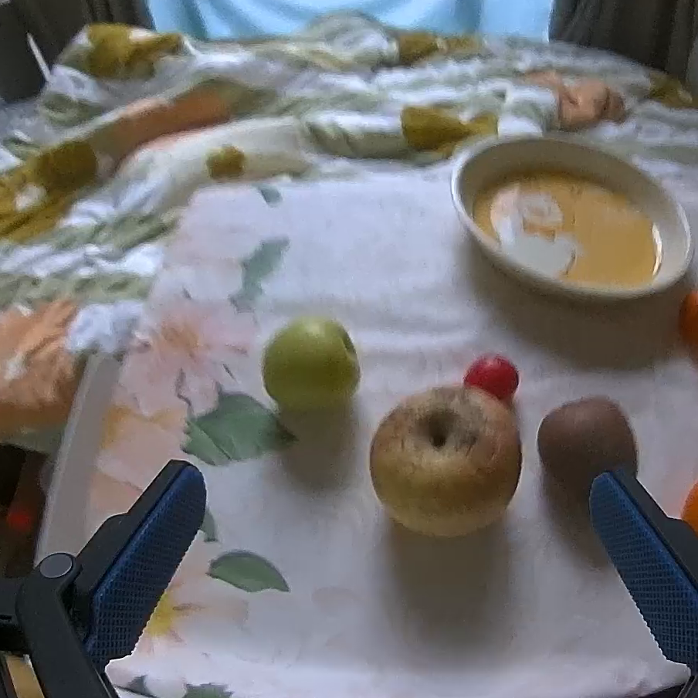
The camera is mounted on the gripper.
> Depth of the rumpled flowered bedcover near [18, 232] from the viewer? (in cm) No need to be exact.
65
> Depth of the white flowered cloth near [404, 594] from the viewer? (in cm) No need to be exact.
21
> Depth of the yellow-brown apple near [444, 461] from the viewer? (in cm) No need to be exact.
19
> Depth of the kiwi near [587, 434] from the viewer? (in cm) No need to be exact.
22
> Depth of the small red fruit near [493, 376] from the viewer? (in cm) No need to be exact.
26
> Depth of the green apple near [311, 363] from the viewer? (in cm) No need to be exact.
24
